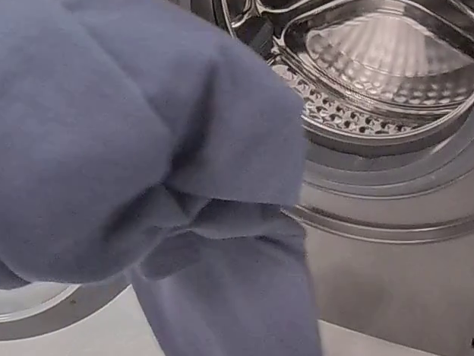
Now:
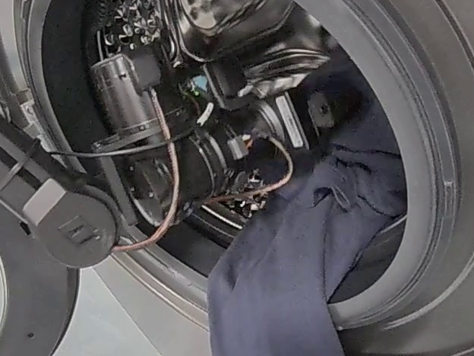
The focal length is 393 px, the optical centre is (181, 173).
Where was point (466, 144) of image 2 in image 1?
out of view
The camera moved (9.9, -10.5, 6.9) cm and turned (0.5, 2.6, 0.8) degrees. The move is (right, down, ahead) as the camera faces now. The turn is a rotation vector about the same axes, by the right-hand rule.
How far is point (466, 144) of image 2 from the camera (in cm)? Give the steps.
In image 1: out of view, so can't triangulate
Depth ≈ 13.5 cm
